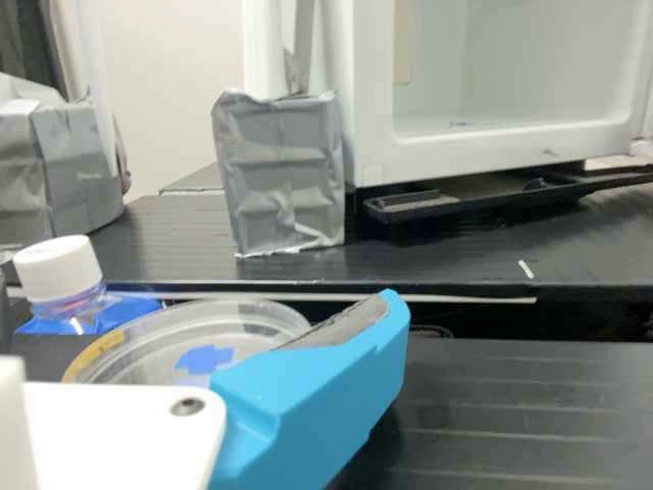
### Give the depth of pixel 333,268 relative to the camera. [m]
Pixel 333,268 sits about 0.308 meters away.

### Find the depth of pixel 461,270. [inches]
About 11.5 inches.

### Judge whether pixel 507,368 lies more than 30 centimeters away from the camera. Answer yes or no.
no

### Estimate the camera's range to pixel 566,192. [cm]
Looks like 38.3 centimeters.

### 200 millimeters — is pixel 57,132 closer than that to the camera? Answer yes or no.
no

